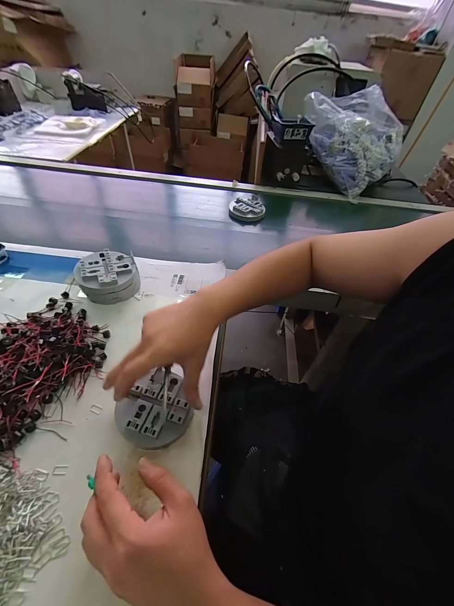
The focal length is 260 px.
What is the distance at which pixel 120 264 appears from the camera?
483 millimetres

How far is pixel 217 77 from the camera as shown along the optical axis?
7.134ft

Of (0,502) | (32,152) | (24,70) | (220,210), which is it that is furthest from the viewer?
(24,70)

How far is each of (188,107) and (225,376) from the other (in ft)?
7.592

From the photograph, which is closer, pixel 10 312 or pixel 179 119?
pixel 10 312

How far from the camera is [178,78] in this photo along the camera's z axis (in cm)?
200.8

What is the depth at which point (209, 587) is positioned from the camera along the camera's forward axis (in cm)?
22.5

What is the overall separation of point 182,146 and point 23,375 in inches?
94.99

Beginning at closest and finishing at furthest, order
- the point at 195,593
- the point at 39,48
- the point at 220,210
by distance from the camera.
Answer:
the point at 195,593
the point at 220,210
the point at 39,48

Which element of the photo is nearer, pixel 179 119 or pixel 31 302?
pixel 31 302

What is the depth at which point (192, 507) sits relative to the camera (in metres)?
0.262

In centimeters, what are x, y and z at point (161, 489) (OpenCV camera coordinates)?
(-6.7, 19.1, 26.6)

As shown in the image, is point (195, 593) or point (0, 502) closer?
point (195, 593)

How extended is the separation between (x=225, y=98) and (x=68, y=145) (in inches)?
69.22

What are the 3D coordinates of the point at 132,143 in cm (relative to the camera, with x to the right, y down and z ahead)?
(-72.2, -122.6, 199.1)

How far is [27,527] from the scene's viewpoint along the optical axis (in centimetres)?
27.0

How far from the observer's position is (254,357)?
1314 mm

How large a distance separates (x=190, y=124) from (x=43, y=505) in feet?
8.415

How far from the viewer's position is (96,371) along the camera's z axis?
39.5 cm

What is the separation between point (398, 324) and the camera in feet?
0.852

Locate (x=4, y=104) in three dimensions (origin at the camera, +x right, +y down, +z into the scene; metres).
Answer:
(-0.998, -0.890, 1.165)

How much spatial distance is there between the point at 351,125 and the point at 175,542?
3.542ft

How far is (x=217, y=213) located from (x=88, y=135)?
709mm
